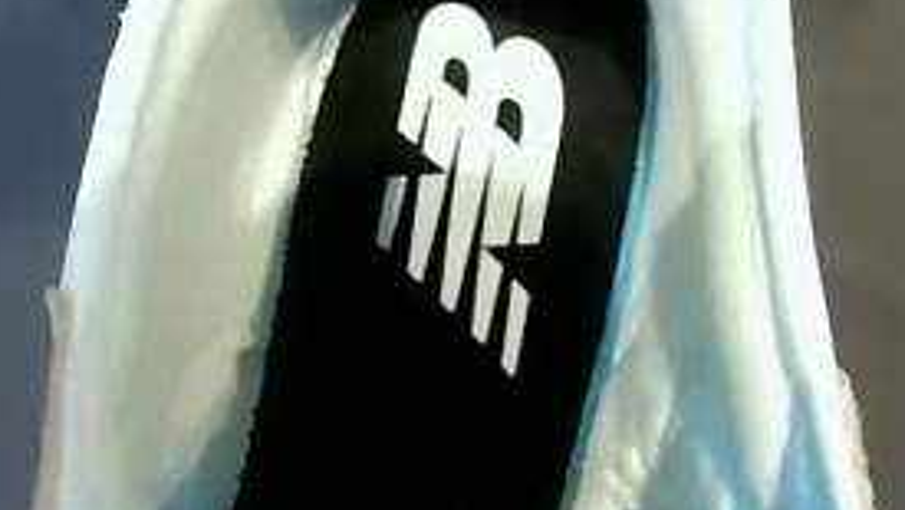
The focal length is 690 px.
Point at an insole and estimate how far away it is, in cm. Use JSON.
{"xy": [482, 116], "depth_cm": 11.2}
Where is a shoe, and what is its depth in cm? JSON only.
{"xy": [442, 271], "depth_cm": 11.5}
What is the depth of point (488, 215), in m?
0.113
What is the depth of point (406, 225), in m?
0.114
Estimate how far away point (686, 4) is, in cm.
7.8
